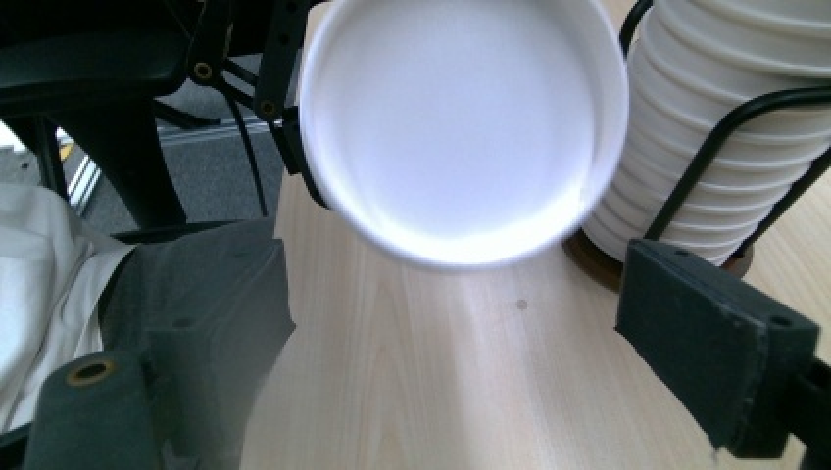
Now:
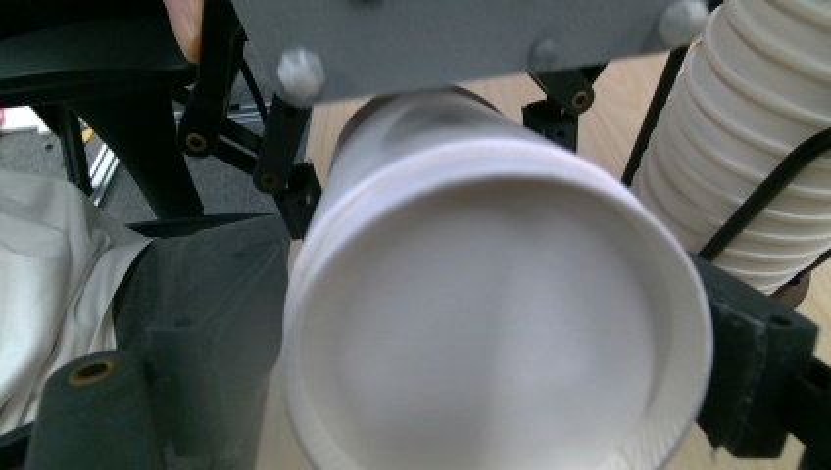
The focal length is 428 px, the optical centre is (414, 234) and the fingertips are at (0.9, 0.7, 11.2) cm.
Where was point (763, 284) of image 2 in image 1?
[711, 256]
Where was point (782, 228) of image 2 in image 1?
[718, 200]
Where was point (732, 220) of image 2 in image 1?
[673, 194]
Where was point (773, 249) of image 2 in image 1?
[712, 221]
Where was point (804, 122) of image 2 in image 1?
[723, 101]
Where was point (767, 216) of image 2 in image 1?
[701, 188]
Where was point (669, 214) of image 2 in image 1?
[621, 196]
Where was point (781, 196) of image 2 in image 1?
[711, 170]
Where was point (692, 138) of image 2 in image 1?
[641, 128]
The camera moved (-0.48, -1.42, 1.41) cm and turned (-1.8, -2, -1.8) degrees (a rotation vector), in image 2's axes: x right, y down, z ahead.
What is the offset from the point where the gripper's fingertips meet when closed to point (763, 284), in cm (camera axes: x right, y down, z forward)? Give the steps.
Same point in image 1: (711, 256)
Lens distortion: small
Without the rotation = (711, 256) rotated by (1.8, 2, 1.8) degrees = (733, 253)
Parallax in y = 253 - 284 = -31 px
Pixels from centre = 253 - 234 = 19 px
Depth = (focal length * move down - pixels from centre * move ahead) / parallax = (428 * (-1.42) - 19 * 1.41) / (-31) = (-607.76 - 26.79) / (-31) = -634.55 / (-31) = 20.5 cm
Right of the camera ≈ 16.9 cm
Down from the camera ≈ 2.5 cm
From the fingertips = (right, down, depth) - fingertips = (16.9, 2.5, 20.5) - (0.9, 0.7, 11.2) = (16.0, 1.8, 9.3) cm
Would closing now pinch that exact spot? no
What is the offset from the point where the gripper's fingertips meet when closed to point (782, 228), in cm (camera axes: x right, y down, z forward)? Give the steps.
Same point in image 1: (718, 200)
Lens distortion: small
Without the rotation = (718, 200) rotated by (1.8, 2, 1.8) degrees = (743, 195)
Parallax in x = 743 - 782 = -39 px
Pixels from centre = 743 - 414 = 329 px
Depth = (focal length * move right - pixels from centre * move ahead) / parallax = (428 * (-0.48) - 329 * 1.41) / (-39) = (-205.44 - 463.89) / (-39) = -669.33 / (-39) = 17.2 cm
Right of the camera ≈ 15.0 cm
Down from the camera ≈ -0.2 cm
From the fingertips = (right, down, depth) - fingertips = (15.0, -0.2, 17.2) - (0.9, 0.7, 11.2) = (14.1, -0.9, 6.0) cm
Would closing now pinch that exact spot? no
